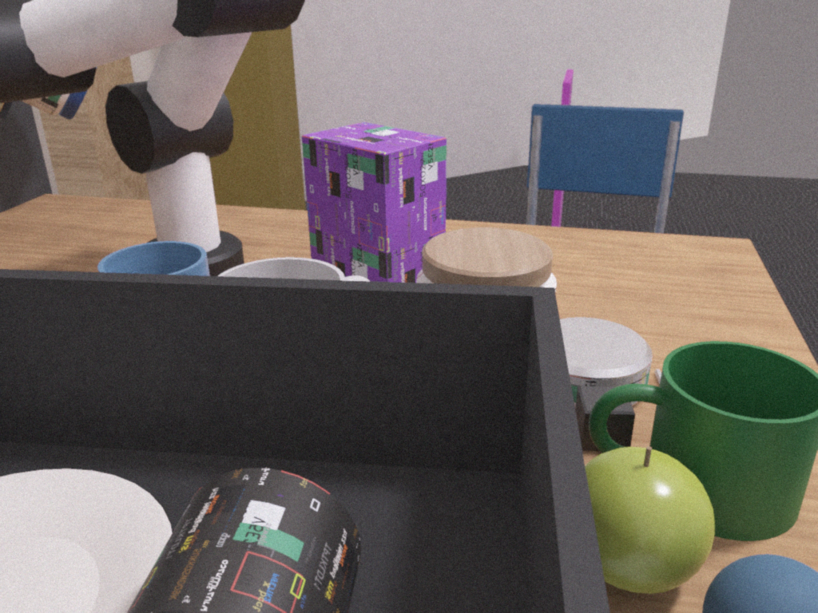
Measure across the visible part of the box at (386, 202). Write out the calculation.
True span ≈ 10.6 cm
Opposite edges: (307, 202), (445, 202)
Apparent span = 445 − 307 = 138 px
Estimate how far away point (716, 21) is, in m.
5.076
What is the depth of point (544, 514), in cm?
26.2
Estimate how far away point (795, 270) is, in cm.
308.6
